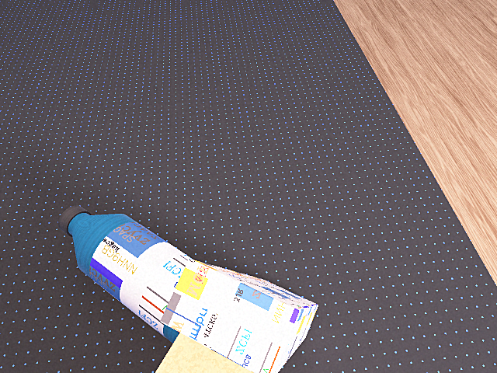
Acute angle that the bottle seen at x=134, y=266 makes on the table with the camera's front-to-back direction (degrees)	54
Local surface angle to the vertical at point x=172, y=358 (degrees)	90
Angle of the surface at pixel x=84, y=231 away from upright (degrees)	55
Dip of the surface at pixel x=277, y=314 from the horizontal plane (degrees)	26
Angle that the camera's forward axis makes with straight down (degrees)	40
